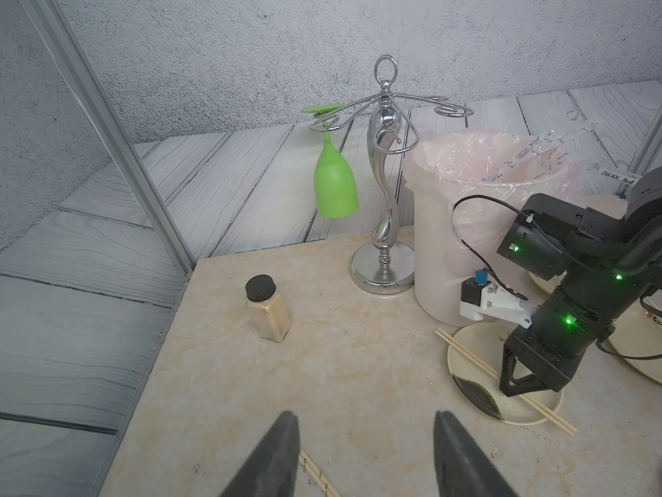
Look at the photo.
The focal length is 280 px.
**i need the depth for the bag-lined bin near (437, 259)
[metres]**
0.382 m

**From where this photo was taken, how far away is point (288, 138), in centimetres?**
57.5 cm

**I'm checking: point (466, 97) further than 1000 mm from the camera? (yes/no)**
no

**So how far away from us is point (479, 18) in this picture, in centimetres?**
49.5 cm

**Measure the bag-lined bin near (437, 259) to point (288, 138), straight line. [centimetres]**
37.4 cm

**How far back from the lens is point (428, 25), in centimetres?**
49.8 cm

